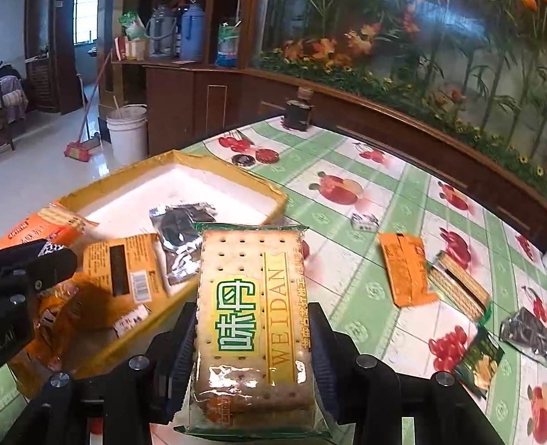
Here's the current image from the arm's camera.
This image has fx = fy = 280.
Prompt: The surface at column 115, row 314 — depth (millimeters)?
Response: 178mm.

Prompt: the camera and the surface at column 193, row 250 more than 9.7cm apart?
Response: Yes.

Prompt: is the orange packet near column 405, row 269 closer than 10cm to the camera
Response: No.

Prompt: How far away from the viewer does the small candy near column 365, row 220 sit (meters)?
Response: 0.33m.

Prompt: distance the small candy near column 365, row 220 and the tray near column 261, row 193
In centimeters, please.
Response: 13cm.

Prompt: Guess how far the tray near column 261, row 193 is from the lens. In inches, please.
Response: 12in.

